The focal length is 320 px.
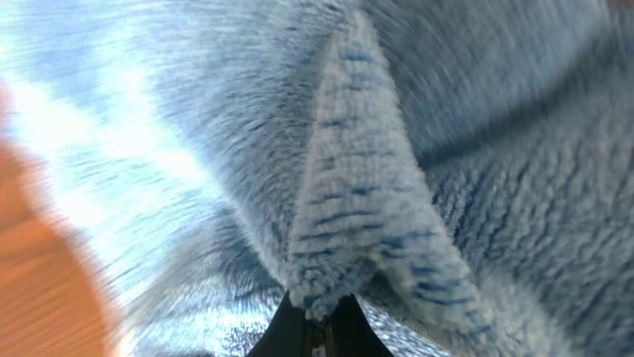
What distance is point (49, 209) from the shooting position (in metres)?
0.167

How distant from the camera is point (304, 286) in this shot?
78mm

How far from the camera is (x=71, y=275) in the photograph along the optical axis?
171 mm

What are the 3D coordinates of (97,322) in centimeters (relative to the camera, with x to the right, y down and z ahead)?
(-11.6, 7.8, 17.0)

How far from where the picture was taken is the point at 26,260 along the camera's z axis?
0.183m

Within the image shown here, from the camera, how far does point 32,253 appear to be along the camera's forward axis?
0.180 m

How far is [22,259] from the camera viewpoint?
18.4 cm

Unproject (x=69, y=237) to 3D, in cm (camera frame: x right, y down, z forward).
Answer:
(-12.7, 3.1, 16.5)

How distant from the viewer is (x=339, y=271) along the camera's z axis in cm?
8.3

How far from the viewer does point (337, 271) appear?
0.270ft

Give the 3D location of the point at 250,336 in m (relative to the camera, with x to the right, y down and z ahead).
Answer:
(-0.026, 0.065, 0.131)

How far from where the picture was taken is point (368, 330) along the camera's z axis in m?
0.062
